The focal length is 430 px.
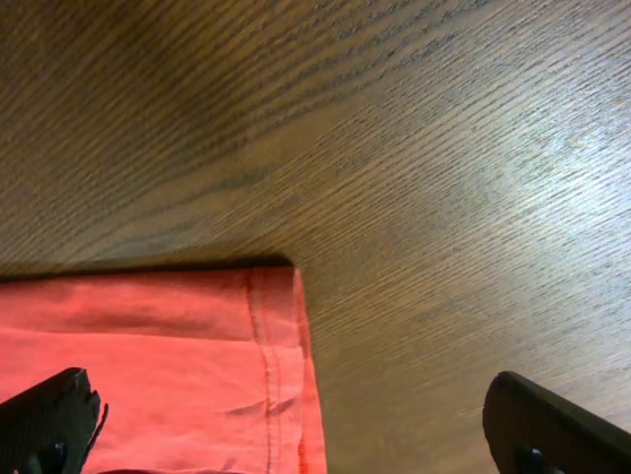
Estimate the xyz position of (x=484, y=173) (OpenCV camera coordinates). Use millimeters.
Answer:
(63, -24, 163)

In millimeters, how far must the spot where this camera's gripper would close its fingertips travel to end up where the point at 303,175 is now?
87

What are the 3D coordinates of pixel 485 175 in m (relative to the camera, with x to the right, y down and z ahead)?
(0.064, -0.023, 0.164)

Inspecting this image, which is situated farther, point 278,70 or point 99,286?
point 99,286

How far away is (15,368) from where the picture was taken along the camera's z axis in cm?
19.9

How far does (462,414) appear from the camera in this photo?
24.6 centimetres

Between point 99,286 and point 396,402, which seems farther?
point 396,402

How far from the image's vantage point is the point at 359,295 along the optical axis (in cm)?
19.4

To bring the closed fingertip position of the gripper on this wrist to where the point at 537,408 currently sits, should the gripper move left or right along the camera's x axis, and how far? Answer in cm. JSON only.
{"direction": "right", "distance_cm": 4.6}

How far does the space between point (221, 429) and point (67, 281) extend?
0.115 metres

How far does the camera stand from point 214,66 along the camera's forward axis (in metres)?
0.137

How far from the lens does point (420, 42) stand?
137 mm

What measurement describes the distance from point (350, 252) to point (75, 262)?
0.386 ft

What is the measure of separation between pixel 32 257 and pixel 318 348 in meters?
0.136

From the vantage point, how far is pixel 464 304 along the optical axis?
20.0 centimetres

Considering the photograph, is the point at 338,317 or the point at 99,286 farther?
the point at 338,317

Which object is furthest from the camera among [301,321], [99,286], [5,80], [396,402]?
[396,402]

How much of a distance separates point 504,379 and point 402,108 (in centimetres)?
9.3

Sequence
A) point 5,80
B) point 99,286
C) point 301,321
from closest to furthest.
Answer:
1. point 5,80
2. point 99,286
3. point 301,321

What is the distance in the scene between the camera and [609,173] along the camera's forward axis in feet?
0.543

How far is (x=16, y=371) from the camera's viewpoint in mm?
201

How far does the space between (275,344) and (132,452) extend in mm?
127

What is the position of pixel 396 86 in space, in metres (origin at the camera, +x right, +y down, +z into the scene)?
(0.027, -0.050, 0.144)

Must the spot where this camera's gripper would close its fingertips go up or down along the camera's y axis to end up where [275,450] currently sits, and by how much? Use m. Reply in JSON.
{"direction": "down", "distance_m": 0.089}

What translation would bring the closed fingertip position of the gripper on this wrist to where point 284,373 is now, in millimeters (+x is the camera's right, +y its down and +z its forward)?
(-9, 32, 114)

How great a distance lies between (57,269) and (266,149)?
0.355ft

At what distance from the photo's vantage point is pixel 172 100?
0.466 feet
